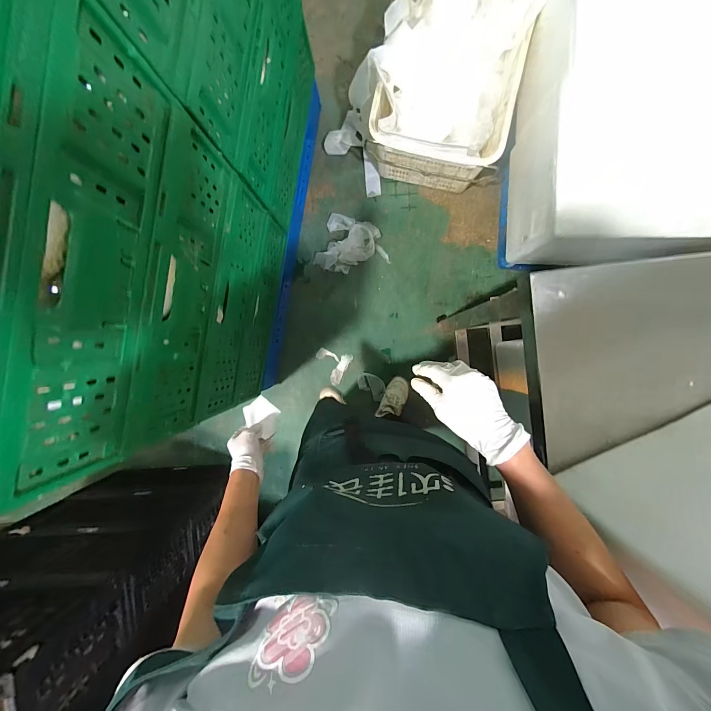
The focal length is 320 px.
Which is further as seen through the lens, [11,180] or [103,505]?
[103,505]

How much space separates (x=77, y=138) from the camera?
1.228 feet

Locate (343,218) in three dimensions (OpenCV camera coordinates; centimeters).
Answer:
(-4.8, -54.4, 126.0)

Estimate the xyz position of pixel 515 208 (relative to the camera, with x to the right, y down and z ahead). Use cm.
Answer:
(52.1, -47.7, 103.2)

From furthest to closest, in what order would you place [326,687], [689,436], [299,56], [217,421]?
[217,421]
[299,56]
[689,436]
[326,687]

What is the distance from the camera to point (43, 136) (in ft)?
1.111

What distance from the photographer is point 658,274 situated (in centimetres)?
48.3

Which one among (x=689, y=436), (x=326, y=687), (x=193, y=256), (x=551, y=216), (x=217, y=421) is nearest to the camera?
(x=326, y=687)

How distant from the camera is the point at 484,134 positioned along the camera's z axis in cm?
100.1

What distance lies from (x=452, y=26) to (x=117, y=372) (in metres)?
1.294

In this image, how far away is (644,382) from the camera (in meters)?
0.498

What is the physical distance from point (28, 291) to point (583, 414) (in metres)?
0.762

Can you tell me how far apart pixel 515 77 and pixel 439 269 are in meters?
0.600

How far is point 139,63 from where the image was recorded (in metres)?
0.438

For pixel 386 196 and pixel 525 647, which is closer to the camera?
pixel 525 647

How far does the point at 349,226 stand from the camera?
1.250m

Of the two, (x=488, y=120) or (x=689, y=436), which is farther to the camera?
(x=488, y=120)

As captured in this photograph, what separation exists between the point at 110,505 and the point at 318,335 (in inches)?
35.50

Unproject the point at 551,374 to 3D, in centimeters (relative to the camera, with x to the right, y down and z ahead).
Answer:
(31.7, 3.1, 51.2)

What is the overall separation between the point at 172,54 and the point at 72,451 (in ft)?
1.999

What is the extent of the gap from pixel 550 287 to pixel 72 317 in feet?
2.249

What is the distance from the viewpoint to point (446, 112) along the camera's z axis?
98.0 centimetres

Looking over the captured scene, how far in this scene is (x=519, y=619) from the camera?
0.626ft
